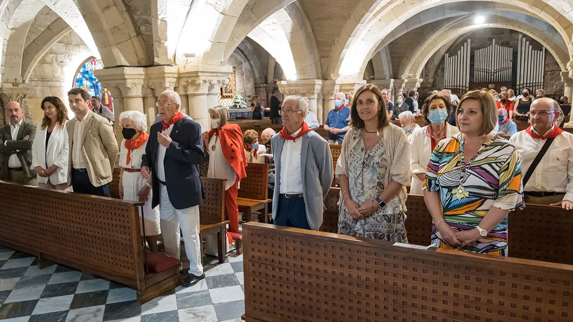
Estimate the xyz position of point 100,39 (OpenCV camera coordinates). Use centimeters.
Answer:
(-242, -158, 535)

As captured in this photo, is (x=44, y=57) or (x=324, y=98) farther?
(x=44, y=57)

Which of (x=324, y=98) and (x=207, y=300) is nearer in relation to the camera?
(x=207, y=300)

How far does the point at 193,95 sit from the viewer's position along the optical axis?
5.53 metres

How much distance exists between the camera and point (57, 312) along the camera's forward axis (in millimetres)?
3107

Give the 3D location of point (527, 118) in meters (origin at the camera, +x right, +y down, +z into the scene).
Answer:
(6.18, -1.08, 10.52)

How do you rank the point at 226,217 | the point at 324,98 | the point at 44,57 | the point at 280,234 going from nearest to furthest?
the point at 280,234, the point at 226,217, the point at 324,98, the point at 44,57

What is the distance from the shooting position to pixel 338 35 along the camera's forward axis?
9.28 meters

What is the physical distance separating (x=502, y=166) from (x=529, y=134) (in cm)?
121

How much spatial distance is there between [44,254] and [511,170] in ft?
13.3

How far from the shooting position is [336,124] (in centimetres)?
692

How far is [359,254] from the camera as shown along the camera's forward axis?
216cm

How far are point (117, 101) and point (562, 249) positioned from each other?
5.15m

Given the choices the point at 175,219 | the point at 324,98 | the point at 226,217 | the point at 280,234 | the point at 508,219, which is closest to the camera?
the point at 280,234

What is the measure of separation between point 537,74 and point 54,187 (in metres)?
21.3

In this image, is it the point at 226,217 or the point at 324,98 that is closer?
the point at 226,217

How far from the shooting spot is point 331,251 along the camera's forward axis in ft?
7.33

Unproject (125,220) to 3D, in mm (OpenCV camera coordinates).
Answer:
(-1250, 461, 3188)

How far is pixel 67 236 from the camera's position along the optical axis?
3650mm

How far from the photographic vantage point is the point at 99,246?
343 centimetres

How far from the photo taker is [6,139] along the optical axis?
4750mm

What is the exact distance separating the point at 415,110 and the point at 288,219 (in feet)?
31.9

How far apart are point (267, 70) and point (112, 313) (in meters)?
15.3
